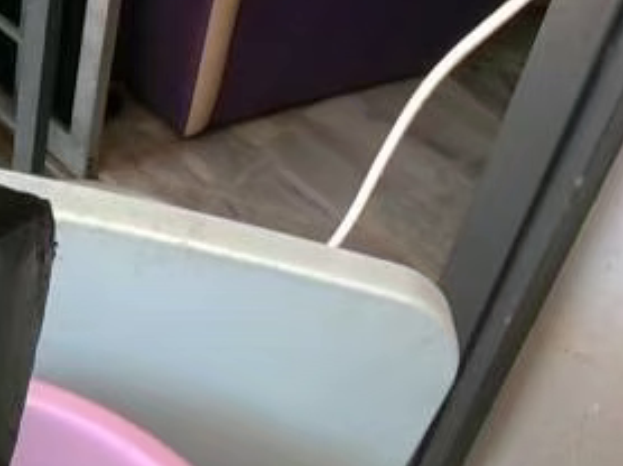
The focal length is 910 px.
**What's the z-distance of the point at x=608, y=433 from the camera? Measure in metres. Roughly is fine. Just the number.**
0.80

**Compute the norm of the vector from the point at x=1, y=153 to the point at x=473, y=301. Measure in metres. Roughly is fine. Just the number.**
0.82

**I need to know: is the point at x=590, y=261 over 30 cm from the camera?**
Yes.

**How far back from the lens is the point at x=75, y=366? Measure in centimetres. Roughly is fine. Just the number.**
39

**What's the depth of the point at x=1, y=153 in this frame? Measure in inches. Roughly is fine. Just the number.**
52

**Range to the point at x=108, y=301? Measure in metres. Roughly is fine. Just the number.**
0.38

